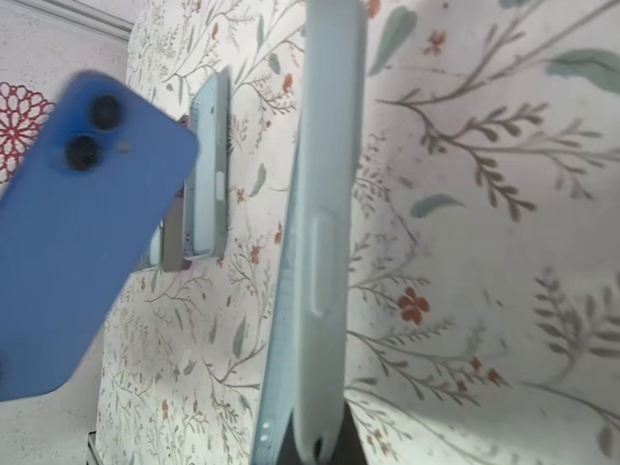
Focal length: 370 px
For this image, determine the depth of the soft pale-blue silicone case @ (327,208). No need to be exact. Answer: around 7 centimetres
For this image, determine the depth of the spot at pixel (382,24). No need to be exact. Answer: around 18 centimetres
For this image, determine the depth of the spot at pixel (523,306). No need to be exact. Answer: around 12 centimetres
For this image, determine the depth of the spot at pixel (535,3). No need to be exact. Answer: around 12 centimetres
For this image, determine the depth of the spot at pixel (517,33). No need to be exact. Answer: around 12 centimetres
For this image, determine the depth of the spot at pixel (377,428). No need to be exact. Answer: around 16 centimetres
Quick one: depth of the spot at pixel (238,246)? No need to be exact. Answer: around 28 centimetres
